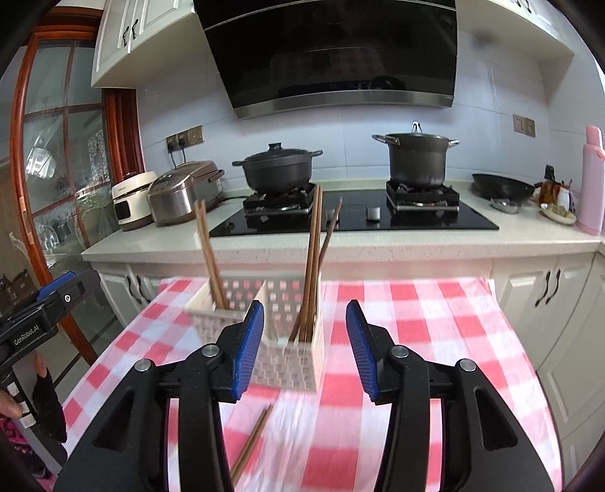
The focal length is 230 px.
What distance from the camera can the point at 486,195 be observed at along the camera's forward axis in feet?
2.285

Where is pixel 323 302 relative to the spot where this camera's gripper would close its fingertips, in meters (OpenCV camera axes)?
(0.039, 0.067, 0.329)

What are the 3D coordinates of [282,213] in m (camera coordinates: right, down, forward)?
(-0.064, -0.110, 0.696)

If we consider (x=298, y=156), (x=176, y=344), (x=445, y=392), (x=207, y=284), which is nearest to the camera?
(x=445, y=392)

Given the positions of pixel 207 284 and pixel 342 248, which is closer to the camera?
pixel 207 284

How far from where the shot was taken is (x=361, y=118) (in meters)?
0.854

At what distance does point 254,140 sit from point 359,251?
0.797m

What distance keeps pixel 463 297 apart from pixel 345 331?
0.260 m

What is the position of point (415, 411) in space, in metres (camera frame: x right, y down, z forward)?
(0.032, 0.046, 0.049)

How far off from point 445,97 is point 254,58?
2.454 ft

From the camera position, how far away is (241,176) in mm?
1064

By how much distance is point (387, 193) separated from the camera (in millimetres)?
778

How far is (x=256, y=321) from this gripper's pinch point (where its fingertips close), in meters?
0.031

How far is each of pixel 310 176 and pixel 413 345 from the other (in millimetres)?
593

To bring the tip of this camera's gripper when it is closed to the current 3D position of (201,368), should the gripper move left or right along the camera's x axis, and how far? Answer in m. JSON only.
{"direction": "left", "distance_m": 0.037}

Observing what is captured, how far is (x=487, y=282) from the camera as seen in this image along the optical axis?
1.399ft

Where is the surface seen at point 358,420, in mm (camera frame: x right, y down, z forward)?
(67, 209, 226)

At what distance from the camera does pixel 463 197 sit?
72.8 centimetres

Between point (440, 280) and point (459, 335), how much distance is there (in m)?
0.175

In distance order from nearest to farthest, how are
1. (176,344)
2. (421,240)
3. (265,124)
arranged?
1. (176,344)
2. (421,240)
3. (265,124)

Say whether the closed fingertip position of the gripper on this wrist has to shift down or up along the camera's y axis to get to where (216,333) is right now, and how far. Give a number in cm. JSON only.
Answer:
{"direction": "down", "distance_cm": 5.9}

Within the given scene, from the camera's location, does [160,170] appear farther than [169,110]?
Yes

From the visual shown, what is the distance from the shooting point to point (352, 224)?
55.2 cm

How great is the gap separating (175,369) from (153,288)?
79.5cm

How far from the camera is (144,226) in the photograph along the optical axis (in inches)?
35.19

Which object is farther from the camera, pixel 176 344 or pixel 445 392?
pixel 176 344

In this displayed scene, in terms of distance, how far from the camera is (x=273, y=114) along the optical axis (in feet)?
2.984
